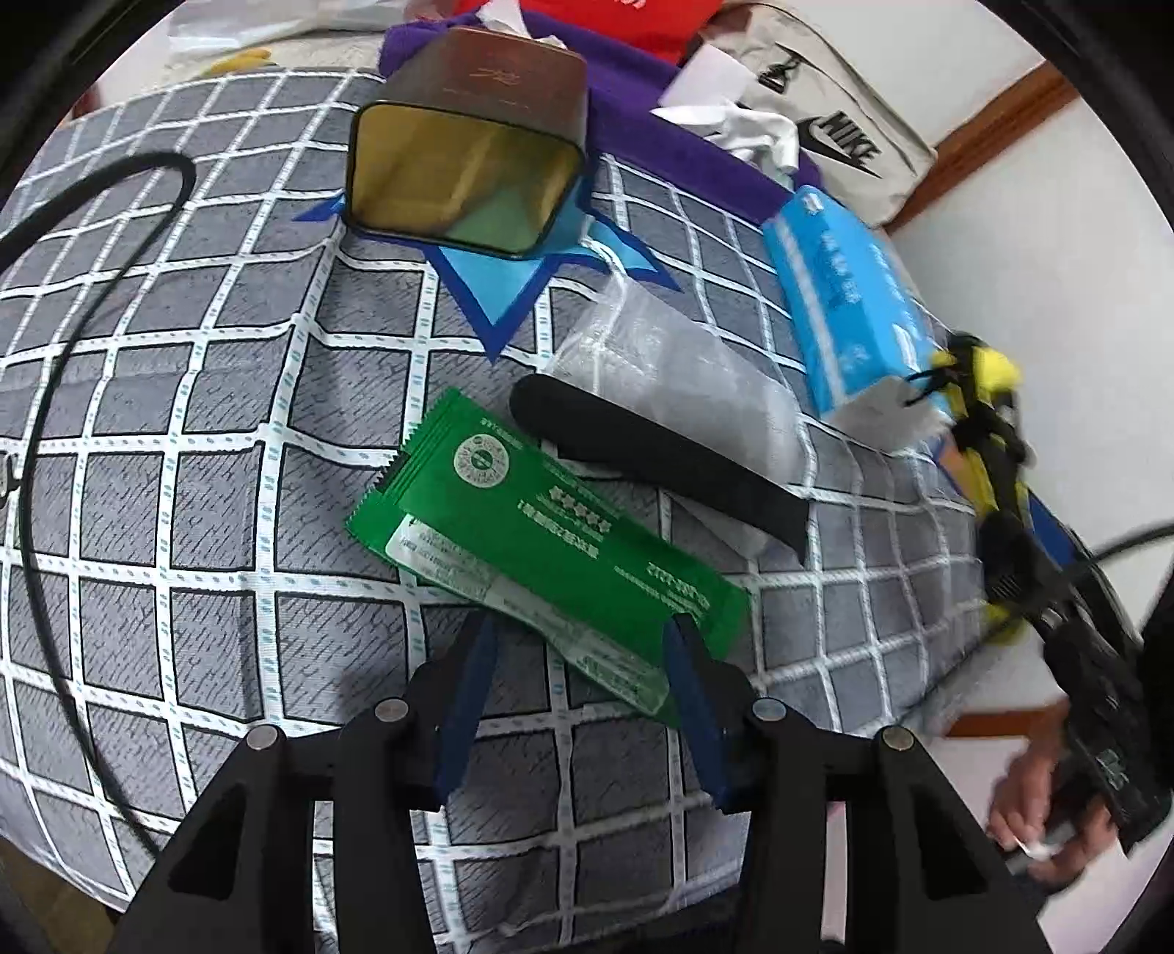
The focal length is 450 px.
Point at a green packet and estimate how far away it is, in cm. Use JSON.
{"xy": [470, 508], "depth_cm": 12.6}
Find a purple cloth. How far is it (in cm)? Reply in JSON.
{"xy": [739, 183], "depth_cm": 21.7}
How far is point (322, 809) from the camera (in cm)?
8.8
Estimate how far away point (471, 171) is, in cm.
11.7
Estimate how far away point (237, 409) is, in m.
0.10
